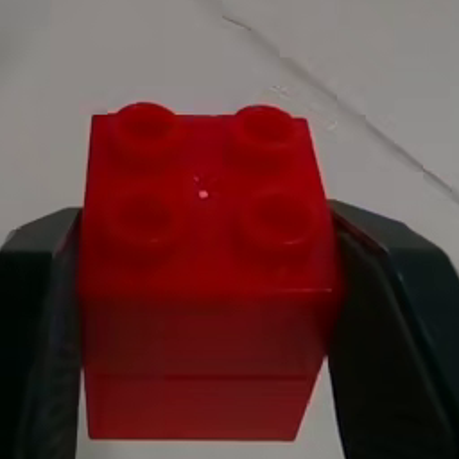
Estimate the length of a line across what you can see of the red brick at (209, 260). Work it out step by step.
Real size ≈ 4.7 cm
Edges: (209, 115), (209, 440)
Size in the image = 440 - 115 = 325 px
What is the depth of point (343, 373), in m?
0.08
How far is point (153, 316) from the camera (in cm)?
8.1
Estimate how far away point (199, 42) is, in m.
0.38
